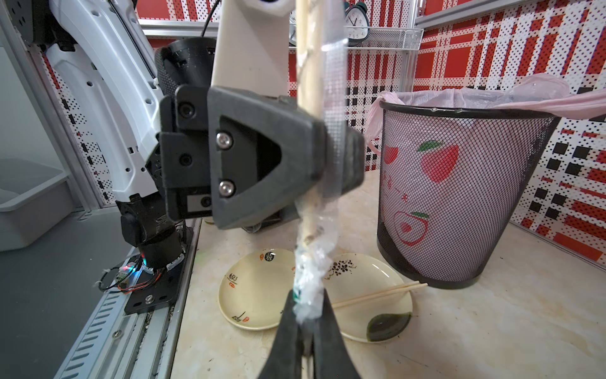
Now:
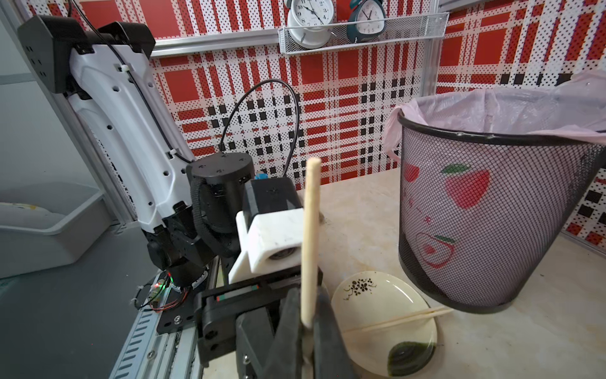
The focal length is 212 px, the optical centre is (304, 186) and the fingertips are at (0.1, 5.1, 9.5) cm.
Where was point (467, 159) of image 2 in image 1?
[440, 135]
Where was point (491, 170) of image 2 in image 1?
[460, 144]
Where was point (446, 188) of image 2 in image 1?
[421, 164]
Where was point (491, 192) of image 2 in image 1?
[460, 165]
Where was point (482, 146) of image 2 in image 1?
[453, 121]
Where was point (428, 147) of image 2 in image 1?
[406, 126]
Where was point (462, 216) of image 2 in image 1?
[435, 190]
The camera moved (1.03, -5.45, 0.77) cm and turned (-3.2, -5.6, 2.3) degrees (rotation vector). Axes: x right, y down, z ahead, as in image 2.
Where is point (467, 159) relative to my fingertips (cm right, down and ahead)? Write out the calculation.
Same point in image 1: (440, 135)
Lens distortion: small
With the camera's turn undone = (440, 135) rotated by (3.2, 5.6, -2.3) degrees = (471, 112)
Shift in y = 112 − 159 = -47 px
Pixels from centre = 112 − 186 = -74 px
Depth = (focal length × move down − pixels from centre × move ahead) / shift = (212 × (-5.45) − (-74) × 0.77) / (-47) = (-1155.4 − (-56.98)) / (-47) = -1098.42 / (-47) = 23.4 cm
Right of the camera ≈ 18.0 cm
Down from the camera ≈ -2.8 cm
From the fingertips = (right, down, depth) − fingertips = (18.0, -2.8, 23.4) − (0.1, 5.1, 9.5) = (17.9, -7.9, 13.9) cm
If I closed now, would that point be between the fingertips? no
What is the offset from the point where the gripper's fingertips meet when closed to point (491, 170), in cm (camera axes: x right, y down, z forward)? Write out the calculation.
Same point in image 1: (460, 144)
Lens distortion: small
With the camera's turn undone = (460, 144) rotated by (3.2, 5.6, -2.3) degrees = (495, 120)
Shift in y = 120 − 170 = -50 px
Pixels from centre = 120 − 186 = -66 px
Depth = (focal length × move down − pixels from centre × move ahead) / shift = (212 × (-5.45) − (-66) × 0.77) / (-50) = (-1155.4 − (-50.82)) / (-50) = -1104.58 / (-50) = 22.1 cm
Right of the camera ≈ 19.5 cm
Down from the camera ≈ -1.5 cm
From the fingertips = (right, down, depth) − fingertips = (19.5, -1.5, 22.1) − (0.1, 5.1, 9.5) = (19.4, -6.6, 12.6) cm
If I closed now, would that point be between the fingertips? no
